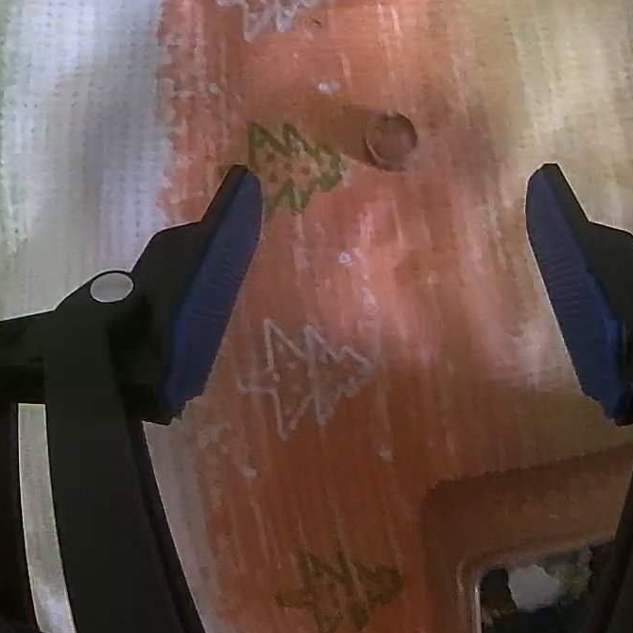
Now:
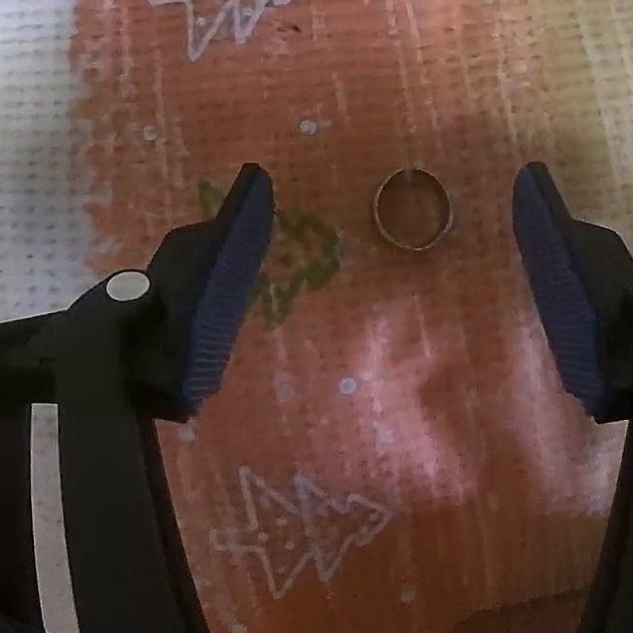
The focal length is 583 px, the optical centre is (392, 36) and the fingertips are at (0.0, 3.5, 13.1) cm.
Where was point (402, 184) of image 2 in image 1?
[387, 125]
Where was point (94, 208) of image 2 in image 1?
[173, 136]
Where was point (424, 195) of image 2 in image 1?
[401, 133]
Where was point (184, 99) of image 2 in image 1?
[240, 67]
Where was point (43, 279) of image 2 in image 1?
[132, 183]
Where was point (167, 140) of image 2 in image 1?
[226, 93]
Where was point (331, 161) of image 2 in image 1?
[339, 109]
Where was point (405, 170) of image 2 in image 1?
[389, 116]
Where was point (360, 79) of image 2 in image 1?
[359, 57]
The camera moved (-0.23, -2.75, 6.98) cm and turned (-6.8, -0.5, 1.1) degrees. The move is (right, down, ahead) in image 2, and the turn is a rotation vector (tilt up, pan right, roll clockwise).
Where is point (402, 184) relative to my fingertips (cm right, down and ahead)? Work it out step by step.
Match in image 1: (387, 125)
Lens distortion: small
With the camera's turn undone = (387, 125) rotated by (6.8, 0.5, -1.1) degrees = (393, 55)
Parallax in y = 55 − 184 = -129 px
Pixels from centre = 55 − 36 = 19 px
Depth = (focal length × move down − pixels from centre × move ahead) / parallax = (583 × (-2.75) − 19 × 6.98) / (-129) = (-1603.25 − 132.62) / (-129) = -1735.87 / (-129) = 13.5 cm
Right of the camera = (x − centre x) × depth / focal length = (402 − 392) × 13.5 / 583 = 0.2 cm
Down from the camera = (y − centre y) × depth / focal length = (184 − 36) × 13.5 / 583 = 3.4 cm
From the fingertips = (right, down, depth) − fingertips = (0.2, 3.4, 13.5) − (0.0, 3.5, 13.1) = (0.2, -0.1, 0.4) cm
Is that point where the fingertips would close? yes
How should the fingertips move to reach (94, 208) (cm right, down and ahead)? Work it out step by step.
Match in image 1: (173, 136)
Lens distortion: too large to triangulate
Estimated depth ≈ 12.0 cm
Right of the camera ≈ -7.0 cm
Down from the camera ≈ 4.1 cm
From the fingertips = (right, down, depth) − fingertips = (-7.0, 4.1, 12.0) − (0.0, 3.5, 13.1) = (-7.0, 0.6, -1.1) cm
Is that point where the fingertips would close? no
